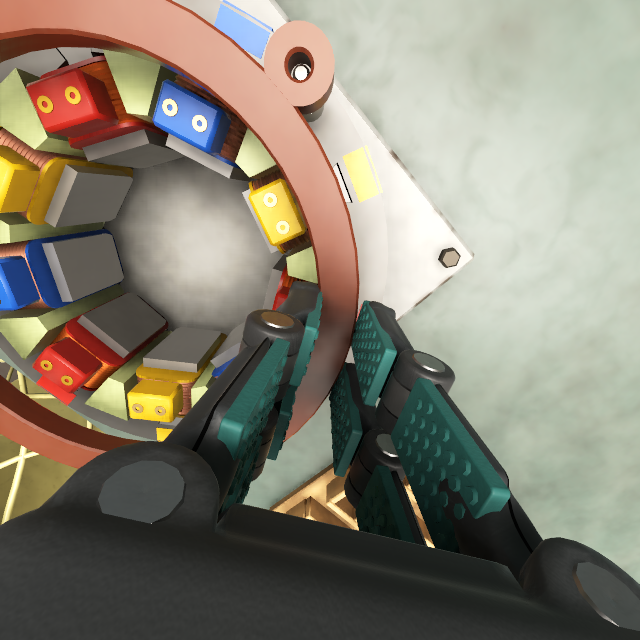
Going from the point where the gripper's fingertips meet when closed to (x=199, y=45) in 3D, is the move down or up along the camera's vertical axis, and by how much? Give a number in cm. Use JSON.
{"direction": "up", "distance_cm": 10.2}

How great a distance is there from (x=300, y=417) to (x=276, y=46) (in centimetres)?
13.7

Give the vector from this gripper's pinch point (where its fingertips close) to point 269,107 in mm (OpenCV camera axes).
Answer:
(-19, -86, -22)

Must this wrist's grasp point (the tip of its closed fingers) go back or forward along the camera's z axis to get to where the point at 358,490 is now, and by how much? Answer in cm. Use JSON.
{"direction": "back", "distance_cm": 2.7}

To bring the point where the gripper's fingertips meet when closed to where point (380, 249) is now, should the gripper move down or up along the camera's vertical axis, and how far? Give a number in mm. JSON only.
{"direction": "up", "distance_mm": 54}

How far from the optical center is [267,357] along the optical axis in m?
0.07

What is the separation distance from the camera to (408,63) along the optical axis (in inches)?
7.91

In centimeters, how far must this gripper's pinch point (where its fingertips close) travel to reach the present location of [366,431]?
2.9

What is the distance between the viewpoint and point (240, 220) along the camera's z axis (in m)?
0.22

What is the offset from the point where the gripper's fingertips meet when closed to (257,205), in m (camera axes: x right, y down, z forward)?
(-0.029, -0.066, 0.010)

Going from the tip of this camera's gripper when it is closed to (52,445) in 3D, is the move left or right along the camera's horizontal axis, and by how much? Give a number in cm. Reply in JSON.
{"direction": "left", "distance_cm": 13.1}

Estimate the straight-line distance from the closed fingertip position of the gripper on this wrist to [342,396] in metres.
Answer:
0.01

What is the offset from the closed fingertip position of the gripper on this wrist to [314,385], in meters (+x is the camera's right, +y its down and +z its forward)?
(-0.005, 0.011, 0.015)

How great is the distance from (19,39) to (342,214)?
0.377 ft

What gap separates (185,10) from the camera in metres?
0.10

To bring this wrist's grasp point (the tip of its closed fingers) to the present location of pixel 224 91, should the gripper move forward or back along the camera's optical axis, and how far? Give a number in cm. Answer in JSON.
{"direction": "back", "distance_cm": 2.3}

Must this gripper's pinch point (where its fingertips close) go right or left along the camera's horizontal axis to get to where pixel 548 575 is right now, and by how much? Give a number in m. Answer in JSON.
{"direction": "right", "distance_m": 0.025}

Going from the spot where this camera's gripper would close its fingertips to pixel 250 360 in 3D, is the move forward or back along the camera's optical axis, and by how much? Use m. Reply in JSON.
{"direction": "back", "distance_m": 0.061}

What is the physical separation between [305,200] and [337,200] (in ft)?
0.04

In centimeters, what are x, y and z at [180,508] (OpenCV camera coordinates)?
(-1.5, 2.0, 3.5)
